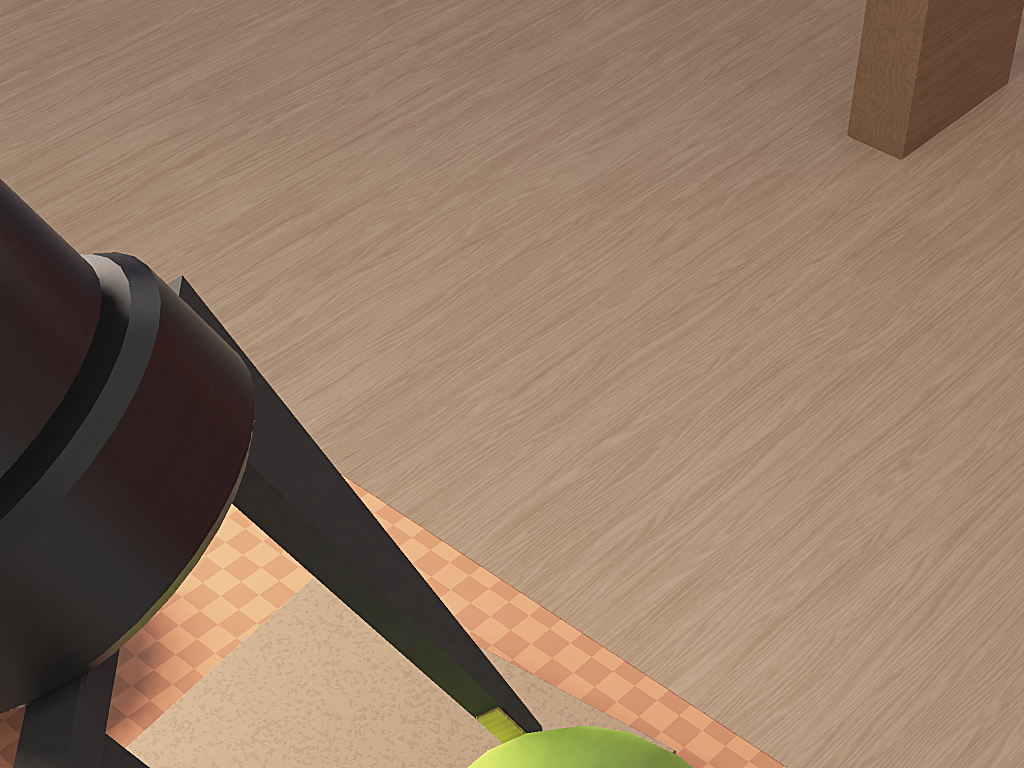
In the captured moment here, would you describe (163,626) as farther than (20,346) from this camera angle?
Yes

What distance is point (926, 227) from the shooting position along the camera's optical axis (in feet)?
8.95

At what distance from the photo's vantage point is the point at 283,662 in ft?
2.74

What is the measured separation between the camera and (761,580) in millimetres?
2185

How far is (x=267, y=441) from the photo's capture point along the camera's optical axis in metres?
0.34

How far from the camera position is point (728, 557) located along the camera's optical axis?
2213 mm

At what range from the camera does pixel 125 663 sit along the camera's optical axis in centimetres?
86.4

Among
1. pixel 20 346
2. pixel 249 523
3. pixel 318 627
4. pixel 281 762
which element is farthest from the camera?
pixel 249 523

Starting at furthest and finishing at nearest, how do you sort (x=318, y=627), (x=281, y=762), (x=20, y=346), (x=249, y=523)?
(x=249, y=523) → (x=318, y=627) → (x=281, y=762) → (x=20, y=346)

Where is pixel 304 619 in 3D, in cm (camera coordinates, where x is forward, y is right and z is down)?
(85.6, -9.2, 10.5)

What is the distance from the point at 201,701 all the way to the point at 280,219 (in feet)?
6.40

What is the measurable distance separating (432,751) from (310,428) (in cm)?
159.6

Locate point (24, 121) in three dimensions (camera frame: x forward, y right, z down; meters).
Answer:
(2.914, -0.739, -0.398)

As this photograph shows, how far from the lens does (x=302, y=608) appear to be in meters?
0.86

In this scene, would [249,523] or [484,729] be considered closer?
[484,729]

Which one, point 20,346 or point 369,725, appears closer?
point 20,346

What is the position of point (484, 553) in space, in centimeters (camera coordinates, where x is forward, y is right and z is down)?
(221.3, -3.2, 19.5)

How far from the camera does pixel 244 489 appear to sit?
34.0cm

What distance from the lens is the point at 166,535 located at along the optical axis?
262 millimetres

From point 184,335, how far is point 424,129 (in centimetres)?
266.6

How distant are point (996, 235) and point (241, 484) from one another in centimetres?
249.7

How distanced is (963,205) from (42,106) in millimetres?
1392

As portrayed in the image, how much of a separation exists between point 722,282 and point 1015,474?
501mm
